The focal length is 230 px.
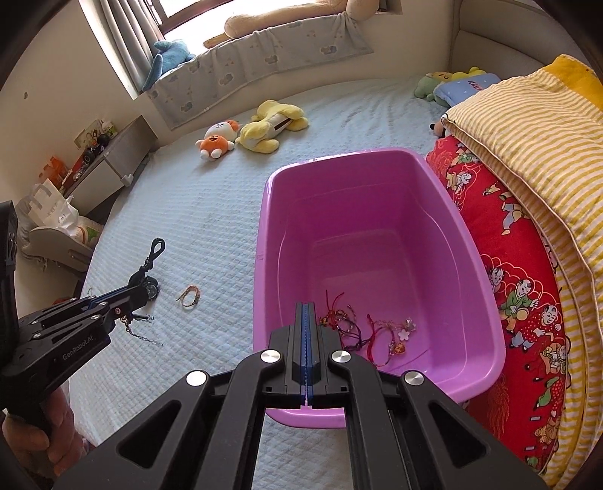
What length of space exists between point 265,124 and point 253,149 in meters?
0.101

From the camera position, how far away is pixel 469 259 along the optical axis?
210 mm

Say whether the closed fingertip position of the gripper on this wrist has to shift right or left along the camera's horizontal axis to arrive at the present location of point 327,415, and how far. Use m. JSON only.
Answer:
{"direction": "right", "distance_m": 0.020}

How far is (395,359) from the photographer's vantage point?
335 mm

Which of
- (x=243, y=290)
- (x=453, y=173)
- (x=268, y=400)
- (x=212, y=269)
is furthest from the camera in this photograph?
(x=212, y=269)

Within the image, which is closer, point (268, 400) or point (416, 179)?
point (268, 400)

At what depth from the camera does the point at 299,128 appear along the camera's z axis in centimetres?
73.9

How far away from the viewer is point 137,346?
0.461m

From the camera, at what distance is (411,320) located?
1.169 feet

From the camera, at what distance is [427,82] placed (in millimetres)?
659

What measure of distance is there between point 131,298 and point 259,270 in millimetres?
149

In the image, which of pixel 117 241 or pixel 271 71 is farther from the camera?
pixel 271 71

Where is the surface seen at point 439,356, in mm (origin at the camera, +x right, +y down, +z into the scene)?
(214, 155, 294)

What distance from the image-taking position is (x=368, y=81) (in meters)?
0.876

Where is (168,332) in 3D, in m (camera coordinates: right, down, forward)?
(-0.318, 0.177, 0.460)

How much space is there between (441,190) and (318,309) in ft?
0.934

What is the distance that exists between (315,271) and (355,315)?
0.119 meters

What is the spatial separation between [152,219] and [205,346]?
0.552m

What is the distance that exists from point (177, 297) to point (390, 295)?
47.7 cm

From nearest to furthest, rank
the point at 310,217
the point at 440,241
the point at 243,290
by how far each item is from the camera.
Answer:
the point at 440,241, the point at 310,217, the point at 243,290

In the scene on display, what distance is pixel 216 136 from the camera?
74.0 centimetres

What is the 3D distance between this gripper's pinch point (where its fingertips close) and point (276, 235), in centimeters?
21.0

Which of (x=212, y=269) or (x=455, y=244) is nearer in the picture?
(x=455, y=244)

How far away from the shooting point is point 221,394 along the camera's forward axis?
0.067 metres

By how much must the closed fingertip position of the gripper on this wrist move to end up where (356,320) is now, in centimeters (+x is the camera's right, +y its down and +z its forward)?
(9.2, 7.4, 25.6)

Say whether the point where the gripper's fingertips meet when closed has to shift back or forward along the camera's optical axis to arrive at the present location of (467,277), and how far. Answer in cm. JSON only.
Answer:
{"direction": "forward", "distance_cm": 8.9}

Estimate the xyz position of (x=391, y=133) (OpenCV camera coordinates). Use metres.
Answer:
(0.282, -0.398, 0.628)
